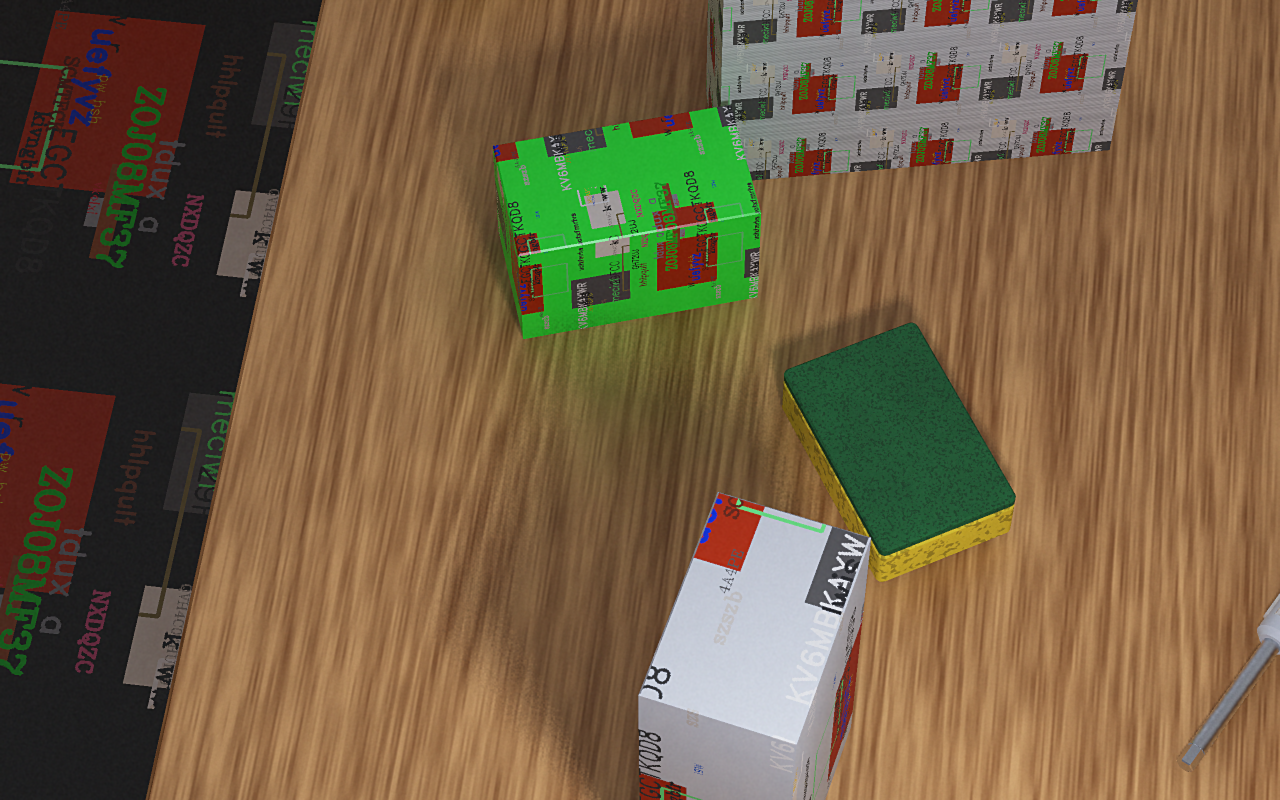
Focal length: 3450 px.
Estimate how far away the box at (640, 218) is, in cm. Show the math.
Actual span ~ 12.4 cm
Edges: (501, 243), (756, 198)
Span in the image = sqrt((756 - 501)**2 + (243 - 198)**2) = 259 px
Distance from the camera = focal length * actual span / span in the image = 3450 * 12.4 / 259 = 165.2 cm
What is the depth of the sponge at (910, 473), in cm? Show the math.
Actual span ~ 11.2 cm
Edges: (842, 348), (954, 553)
Span in the image = sqrt((954 - 842)**2 + (553 - 348)**2) = 234 px
Distance from the camera = focal length * actual span / span in the image = 3450 * 11.2 / 234 = 165.1 cm
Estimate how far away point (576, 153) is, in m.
1.631
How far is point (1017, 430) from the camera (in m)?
1.635
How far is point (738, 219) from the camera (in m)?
1.613
